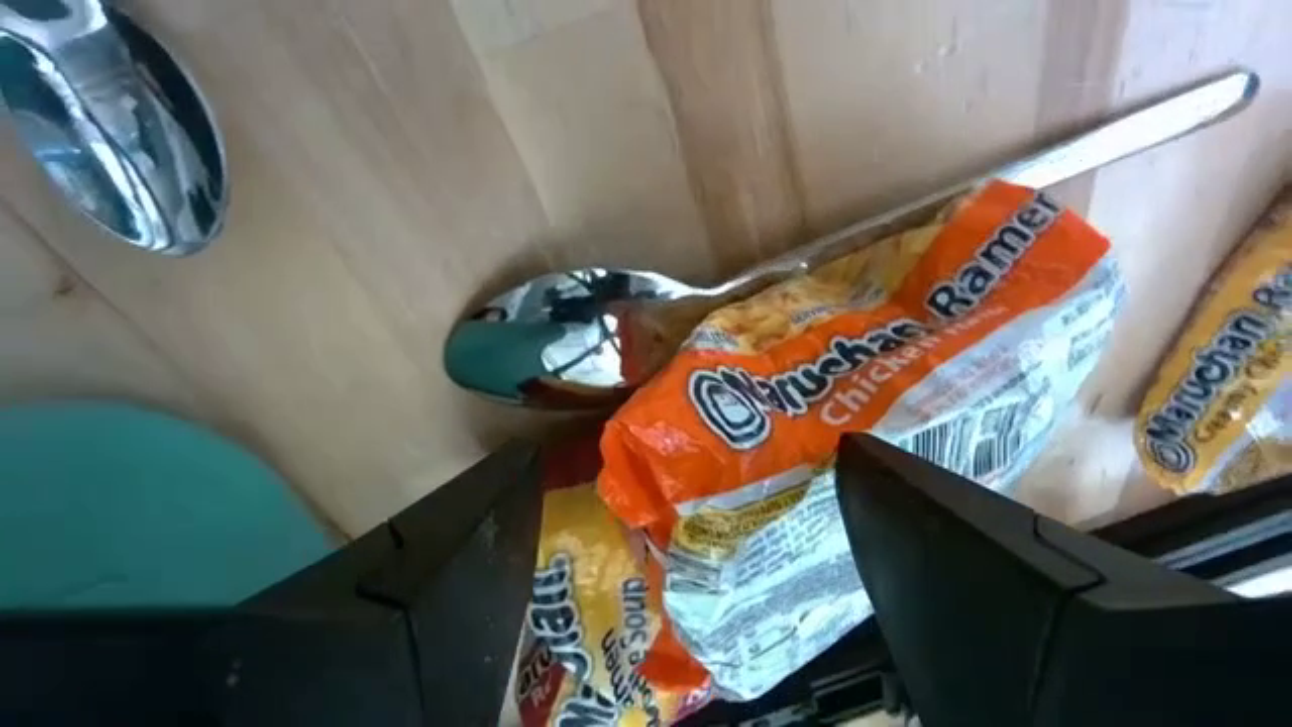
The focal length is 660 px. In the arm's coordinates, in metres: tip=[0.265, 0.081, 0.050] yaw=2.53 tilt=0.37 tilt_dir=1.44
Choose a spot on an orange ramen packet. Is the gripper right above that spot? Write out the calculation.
Orange ramen packet: at (784, 449)
Spot straight below the gripper: (689, 414)
Offset right in the image ≈ 0.016 m
Offset up in the image ≈ -0.006 m
Image right, in the arm's axes = (cos(yaw), sin(yaw)) = (cos(2.53), sin(2.53)) = (-0.819, 0.574)
Image up, in the arm's axes = (-sin(yaw), cos(yaw)) = (-0.574, -0.819)
Move = offset right · image right + offset up · image up = 0.016 · (-0.819, 0.574) + (-0.006) · (-0.574, -0.819) = (-0.010, 0.014) m
Target = tip + move = (0.265, 0.081) + (-0.010, 0.014) = (0.255, 0.095) m
Distance to move = √((-0.010)² + 0.014²) = 0.017 m
Lined up (within 0.02 m)? 0.017 < 0.02, so yes
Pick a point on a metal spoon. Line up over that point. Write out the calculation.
Metal spoon: at (542, 352)
Spot straight below the gripper: (689, 414)
Offset right in the image ≈ -0.026 m
Offset up in the image ≈ -0.013 m (as if seen from straight overhead; perspective puts the point's pixel above the landing spot)
Image right, in the arm's axes = (cos(yaw), sin(yaw)) = (cos(2.53), sin(2.53)) = (-0.819, 0.574)
Image up, in the arm's axes = (-sin(yaw), cos(yaw)) = (-0.574, -0.819)
Move = offset right · image right + offset up · image up = -0.026 · (-0.819, 0.574) + (-0.013) · (-0.574, -0.819) = (0.029, -0.004) m
Target = tip + move = (0.265, 0.081) + (0.029, -0.004) = (0.294, 0.077) m
Distance to move = √(0.029² + (-0.004)²) = 0.029 m
Lined up before moving (within 0.02 m)? 0.029 ≥ 0.02, so no
